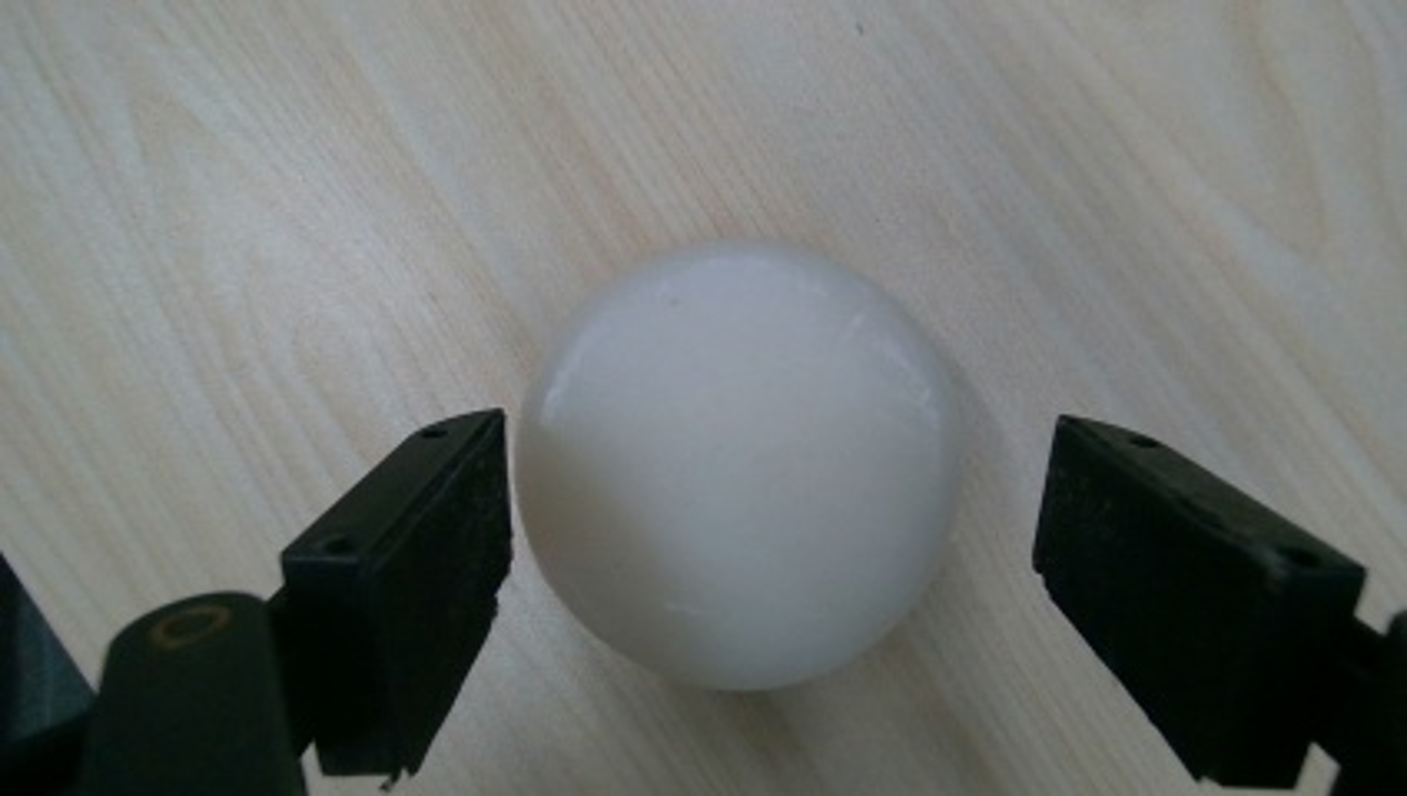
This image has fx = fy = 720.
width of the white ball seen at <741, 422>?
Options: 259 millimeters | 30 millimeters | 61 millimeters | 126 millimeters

61 millimeters

